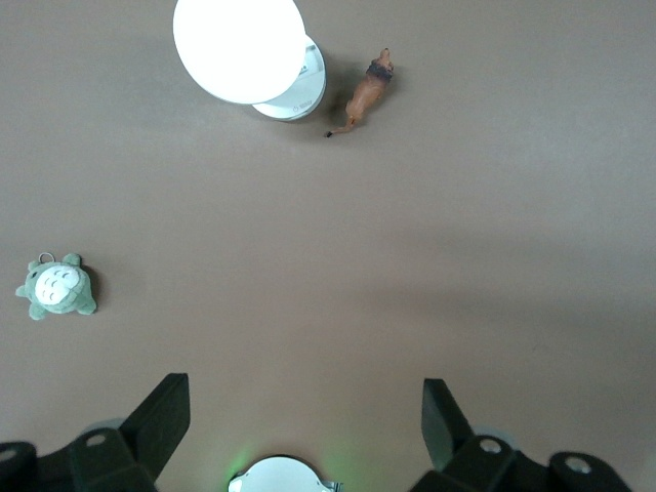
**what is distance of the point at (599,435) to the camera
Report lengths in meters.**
about 0.68 meters

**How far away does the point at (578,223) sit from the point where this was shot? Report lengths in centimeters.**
about 60 centimeters

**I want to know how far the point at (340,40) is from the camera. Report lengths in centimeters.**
about 56 centimeters

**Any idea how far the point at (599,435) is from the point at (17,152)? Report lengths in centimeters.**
about 105 centimeters

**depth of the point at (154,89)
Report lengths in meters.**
about 0.58 meters

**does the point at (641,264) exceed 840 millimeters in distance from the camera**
no

